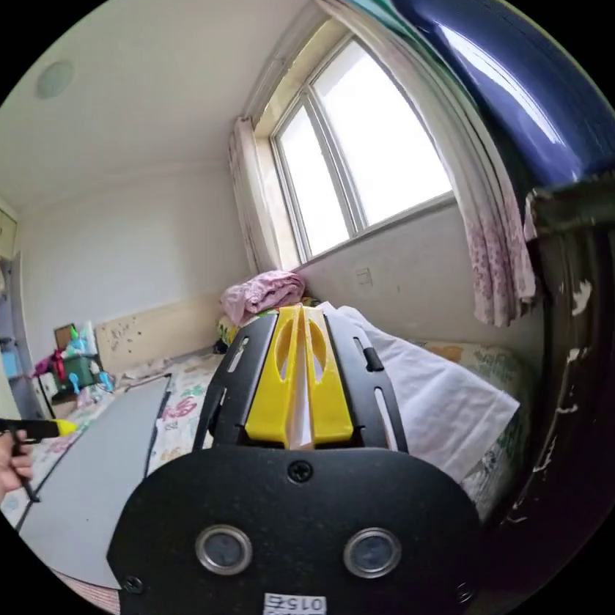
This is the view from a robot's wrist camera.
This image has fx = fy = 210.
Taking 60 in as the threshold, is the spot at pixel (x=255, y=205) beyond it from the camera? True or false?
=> true
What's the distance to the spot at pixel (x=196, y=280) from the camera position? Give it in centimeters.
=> ~297.2 cm
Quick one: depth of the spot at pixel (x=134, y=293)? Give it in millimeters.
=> ~2510 mm
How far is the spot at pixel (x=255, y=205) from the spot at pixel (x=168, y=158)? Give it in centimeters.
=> ~202.9 cm
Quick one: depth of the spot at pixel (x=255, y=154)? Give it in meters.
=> ~2.318 m
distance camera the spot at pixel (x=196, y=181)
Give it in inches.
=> ~114.0 in
